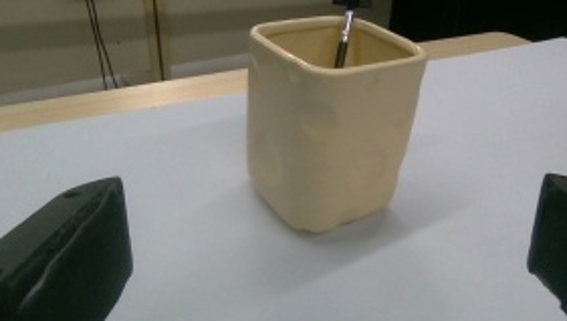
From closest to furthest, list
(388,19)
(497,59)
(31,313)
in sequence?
1. (31,313)
2. (497,59)
3. (388,19)

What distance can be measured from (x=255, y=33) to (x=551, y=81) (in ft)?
1.34

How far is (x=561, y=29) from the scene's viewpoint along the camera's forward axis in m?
1.15

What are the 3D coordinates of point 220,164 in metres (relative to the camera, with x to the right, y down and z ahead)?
(-0.046, 0.003, 0.327)

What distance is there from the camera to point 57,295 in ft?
0.22

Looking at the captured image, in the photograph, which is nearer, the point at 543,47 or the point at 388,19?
the point at 543,47

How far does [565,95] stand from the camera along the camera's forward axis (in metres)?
0.47

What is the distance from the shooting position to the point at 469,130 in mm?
393

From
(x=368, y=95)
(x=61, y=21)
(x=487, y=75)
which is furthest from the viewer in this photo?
(x=61, y=21)

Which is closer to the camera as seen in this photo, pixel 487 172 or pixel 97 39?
pixel 487 172

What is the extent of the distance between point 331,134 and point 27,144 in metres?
0.25

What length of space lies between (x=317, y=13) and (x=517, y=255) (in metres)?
1.61

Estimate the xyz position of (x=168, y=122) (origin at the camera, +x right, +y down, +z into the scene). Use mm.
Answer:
(-98, -33, 374)

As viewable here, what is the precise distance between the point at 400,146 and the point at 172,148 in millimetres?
177

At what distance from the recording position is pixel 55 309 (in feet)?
0.22

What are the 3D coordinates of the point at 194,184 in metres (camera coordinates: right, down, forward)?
(-0.062, 0.017, 0.306)

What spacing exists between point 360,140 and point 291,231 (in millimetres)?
76

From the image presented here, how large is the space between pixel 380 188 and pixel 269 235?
7.4cm

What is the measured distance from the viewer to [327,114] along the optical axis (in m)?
0.22

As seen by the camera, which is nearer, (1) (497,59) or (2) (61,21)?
(1) (497,59)

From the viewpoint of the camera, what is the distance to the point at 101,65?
54.36 inches

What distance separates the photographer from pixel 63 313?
6.9 cm

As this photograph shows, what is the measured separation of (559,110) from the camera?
0.44 meters
